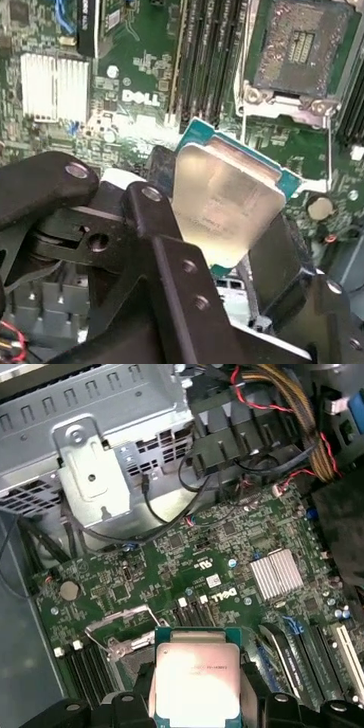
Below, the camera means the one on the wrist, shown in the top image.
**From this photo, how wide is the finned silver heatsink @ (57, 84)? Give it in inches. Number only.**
2

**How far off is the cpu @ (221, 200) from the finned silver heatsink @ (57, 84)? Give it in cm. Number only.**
19

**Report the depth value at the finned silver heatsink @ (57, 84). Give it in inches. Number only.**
11

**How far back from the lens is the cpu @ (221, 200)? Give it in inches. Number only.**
6

